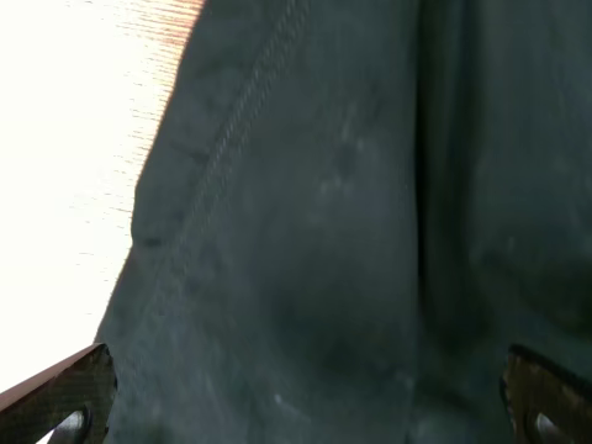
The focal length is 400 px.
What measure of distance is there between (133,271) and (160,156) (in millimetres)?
56

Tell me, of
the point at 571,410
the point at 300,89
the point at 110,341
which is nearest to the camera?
the point at 571,410

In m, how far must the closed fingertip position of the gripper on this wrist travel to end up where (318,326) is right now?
0.101

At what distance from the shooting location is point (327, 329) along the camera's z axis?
0.194m

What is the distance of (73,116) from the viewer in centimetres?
16.9

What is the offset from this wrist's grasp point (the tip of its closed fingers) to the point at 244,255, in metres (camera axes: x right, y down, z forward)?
(-0.027, -0.018, 0.093)

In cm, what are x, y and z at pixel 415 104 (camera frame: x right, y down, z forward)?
(5.4, -5.3, 17.9)

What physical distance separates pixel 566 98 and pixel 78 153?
223mm

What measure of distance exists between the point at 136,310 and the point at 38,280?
0.148 feet

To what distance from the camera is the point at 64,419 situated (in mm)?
79

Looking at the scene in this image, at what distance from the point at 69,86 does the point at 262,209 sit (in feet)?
0.304

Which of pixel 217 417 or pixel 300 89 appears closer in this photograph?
pixel 300 89

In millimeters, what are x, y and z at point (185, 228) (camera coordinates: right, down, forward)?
(-50, 3, 186)

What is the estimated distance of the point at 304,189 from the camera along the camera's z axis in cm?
18.4

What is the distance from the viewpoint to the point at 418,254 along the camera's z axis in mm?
190

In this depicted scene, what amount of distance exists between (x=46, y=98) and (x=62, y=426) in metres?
0.135

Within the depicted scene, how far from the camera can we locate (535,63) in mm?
178

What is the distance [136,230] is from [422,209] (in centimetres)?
13.3

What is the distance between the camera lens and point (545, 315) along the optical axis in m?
0.201

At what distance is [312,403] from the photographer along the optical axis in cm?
20.2

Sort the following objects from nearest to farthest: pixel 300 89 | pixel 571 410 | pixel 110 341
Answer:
pixel 571 410
pixel 300 89
pixel 110 341

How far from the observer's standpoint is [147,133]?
17.3 cm

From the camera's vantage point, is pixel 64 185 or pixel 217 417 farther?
pixel 217 417

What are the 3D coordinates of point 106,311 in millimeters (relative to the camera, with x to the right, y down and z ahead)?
(-90, 43, 194)

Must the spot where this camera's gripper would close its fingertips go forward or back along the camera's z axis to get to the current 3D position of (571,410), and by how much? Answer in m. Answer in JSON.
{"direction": "back", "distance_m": 0.027}

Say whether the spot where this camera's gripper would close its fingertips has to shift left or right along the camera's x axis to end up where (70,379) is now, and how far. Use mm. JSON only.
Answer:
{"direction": "left", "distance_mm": 47}
